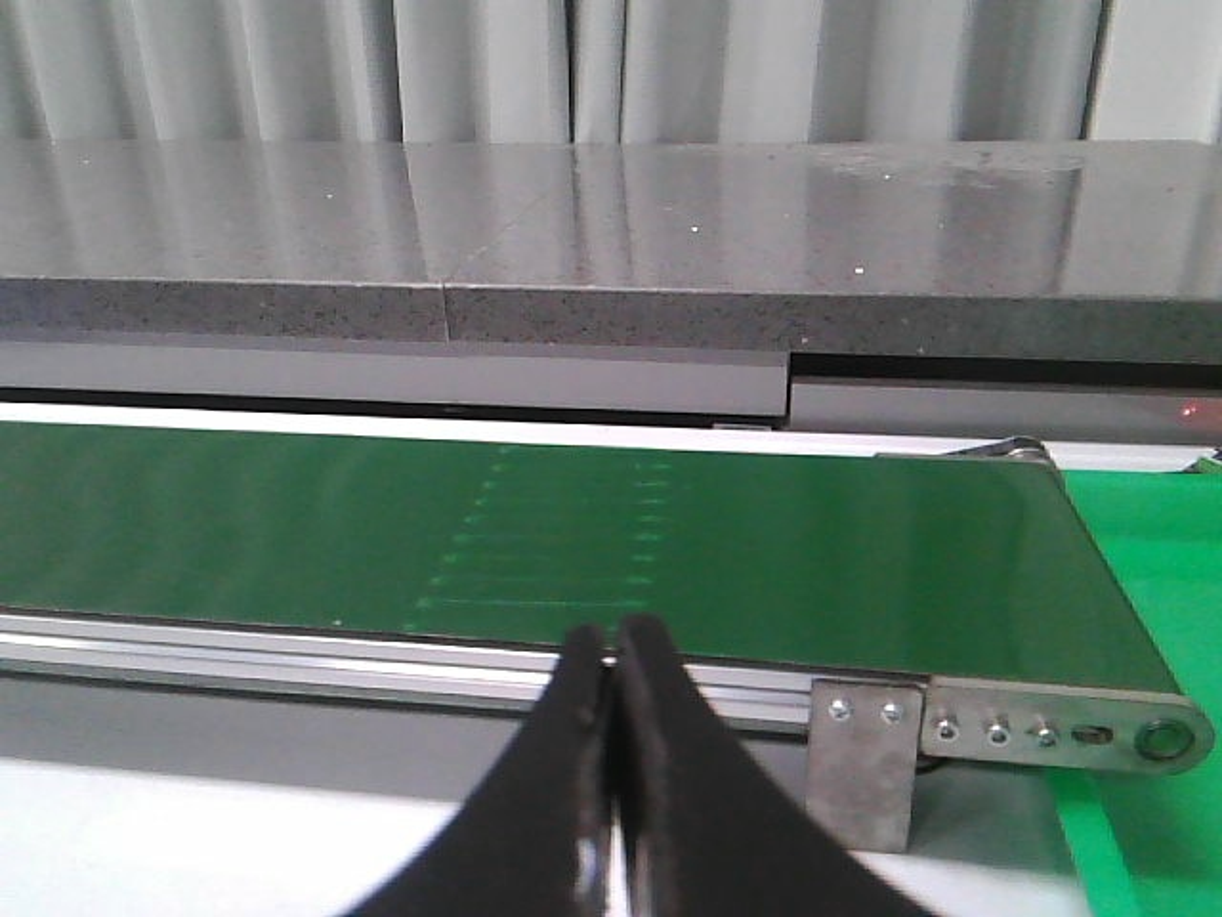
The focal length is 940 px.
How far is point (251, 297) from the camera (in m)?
0.625
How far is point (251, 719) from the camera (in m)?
0.387
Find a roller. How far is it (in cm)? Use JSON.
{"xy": [1159, 738], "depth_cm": 28.3}
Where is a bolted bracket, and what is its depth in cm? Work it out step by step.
Position in the image: (860, 734)
Edge pixels: (807, 759), (915, 771)
Span in pixels = sqrt((915 - 807)**2 + (771 - 759)**2) = 109 px
True span ~ 3.4 cm
Distance from the camera = focal length * true span / span in pixels = 940 * 3.4 / 109 = 29.3 cm
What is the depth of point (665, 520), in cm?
38.2
